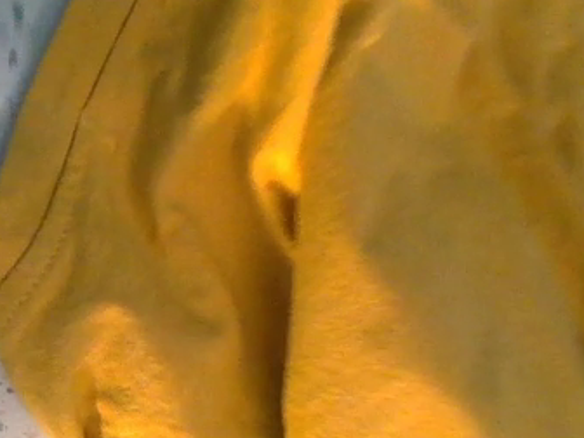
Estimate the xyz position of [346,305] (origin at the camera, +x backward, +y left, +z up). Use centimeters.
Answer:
(-18.1, -1.4, -2.3)

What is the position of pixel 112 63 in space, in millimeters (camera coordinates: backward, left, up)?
(-178, 47, 40)

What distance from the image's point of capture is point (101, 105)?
0.579 ft

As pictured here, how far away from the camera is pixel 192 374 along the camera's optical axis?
0.176 meters

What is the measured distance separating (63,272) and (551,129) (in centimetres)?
19.3

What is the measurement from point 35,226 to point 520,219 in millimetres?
164

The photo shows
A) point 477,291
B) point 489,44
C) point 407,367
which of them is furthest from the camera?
point 489,44

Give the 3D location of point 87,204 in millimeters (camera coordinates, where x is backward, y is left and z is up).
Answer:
(-173, 53, 4)

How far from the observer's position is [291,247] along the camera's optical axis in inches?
7.78

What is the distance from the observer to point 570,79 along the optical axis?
0.930ft

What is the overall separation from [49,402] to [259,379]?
0.061 m

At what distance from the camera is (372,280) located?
18.3 centimetres

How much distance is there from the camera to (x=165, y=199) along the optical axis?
0.604 feet

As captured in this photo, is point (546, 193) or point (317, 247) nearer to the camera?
point (317, 247)

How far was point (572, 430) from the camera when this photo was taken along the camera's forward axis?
22.0 centimetres

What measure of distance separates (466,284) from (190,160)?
8.9 cm

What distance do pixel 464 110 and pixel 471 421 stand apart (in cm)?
10.8

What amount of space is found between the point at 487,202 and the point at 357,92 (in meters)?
0.071

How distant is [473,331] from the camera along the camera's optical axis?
20.1 centimetres

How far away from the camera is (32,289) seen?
0.160 metres

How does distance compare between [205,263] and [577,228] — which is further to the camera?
[577,228]

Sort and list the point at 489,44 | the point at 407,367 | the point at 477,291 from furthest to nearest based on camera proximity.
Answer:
1. the point at 489,44
2. the point at 477,291
3. the point at 407,367

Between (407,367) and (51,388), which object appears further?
(407,367)
